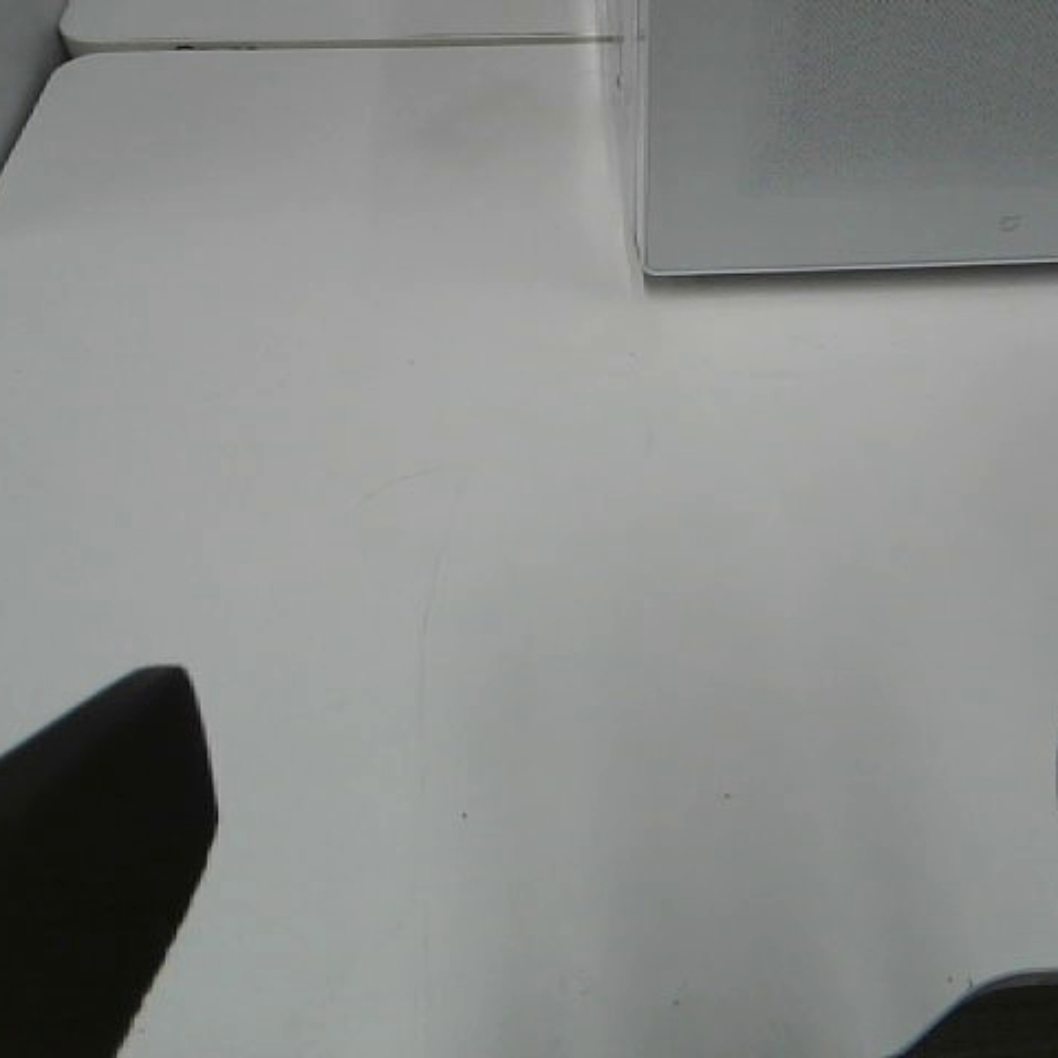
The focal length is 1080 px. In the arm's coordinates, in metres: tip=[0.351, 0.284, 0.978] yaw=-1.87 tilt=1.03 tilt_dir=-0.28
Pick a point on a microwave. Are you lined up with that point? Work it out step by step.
Microwave: at (803, 133)
Where the gripper would land if it went straight down: below the picture
Error right in the picture ~ 0.073 m
Error up in the picture ~ 0.377 m
Picture right, in the arm's axes = (cos(yaw), sin(yaw)) = (cos(-1.87), sin(-1.87)) = (-0.295, -0.956)
Picture up, in the arm's axes = (-sin(yaw), cos(yaw)) = (0.956, -0.295)
Move = error right * picture right + error up * picture up = 0.073 * (-0.295, -0.956) + 0.377 * (0.956, -0.295) = (0.339, -0.181) m
New position = tip + move = (0.351, 0.284) + (0.339, -0.181) = (0.690, 0.103) m
Length of the move = sqrt(0.339**2 + (-0.181)**2) = 0.384 m
Lined up (within 0.02 m)? 0.384 >= 0.02, so no
